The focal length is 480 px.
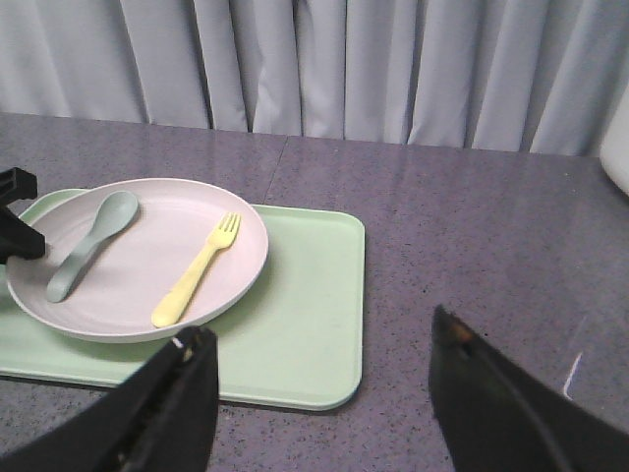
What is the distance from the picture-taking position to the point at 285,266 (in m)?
0.488

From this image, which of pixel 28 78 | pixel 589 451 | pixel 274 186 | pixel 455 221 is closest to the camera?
pixel 589 451

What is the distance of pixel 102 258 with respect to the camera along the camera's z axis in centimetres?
48.8

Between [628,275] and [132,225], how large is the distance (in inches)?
20.69

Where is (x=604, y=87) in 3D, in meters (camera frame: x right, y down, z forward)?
(0.415, -0.195, 0.691)

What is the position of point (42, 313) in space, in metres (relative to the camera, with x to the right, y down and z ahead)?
(-0.216, 0.071, 0.393)

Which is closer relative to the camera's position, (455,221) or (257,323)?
(257,323)

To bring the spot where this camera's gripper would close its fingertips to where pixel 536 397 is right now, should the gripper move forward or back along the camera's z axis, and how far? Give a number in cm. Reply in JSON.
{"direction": "back", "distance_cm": 3.9}

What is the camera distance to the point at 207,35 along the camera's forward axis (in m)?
0.709

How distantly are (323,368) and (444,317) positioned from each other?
28.7cm

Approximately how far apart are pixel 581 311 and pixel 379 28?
445 mm

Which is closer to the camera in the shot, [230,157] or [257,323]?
[257,323]

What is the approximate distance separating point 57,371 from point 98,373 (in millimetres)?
31

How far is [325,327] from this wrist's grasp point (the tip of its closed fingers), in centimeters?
30.9

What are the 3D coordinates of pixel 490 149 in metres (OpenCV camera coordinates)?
(0.283, -0.117, 0.766)

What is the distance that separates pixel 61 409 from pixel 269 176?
38.9cm

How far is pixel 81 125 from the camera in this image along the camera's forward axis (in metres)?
0.778

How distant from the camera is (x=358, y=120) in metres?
0.761

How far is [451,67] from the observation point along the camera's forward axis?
692 mm

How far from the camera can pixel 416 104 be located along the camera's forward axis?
73.9 centimetres

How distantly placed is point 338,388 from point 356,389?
1.5cm

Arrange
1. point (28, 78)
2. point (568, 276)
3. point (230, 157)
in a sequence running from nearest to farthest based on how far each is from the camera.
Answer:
point (568, 276) < point (230, 157) < point (28, 78)

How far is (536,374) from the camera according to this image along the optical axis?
39.0 cm

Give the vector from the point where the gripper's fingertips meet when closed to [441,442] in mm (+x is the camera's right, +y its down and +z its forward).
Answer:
(87, 118, 220)

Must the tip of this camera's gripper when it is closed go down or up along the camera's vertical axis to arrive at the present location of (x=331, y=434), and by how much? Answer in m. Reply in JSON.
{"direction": "down", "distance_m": 0.114}

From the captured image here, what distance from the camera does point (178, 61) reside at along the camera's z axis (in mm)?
735

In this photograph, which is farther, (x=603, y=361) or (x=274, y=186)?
(x=274, y=186)
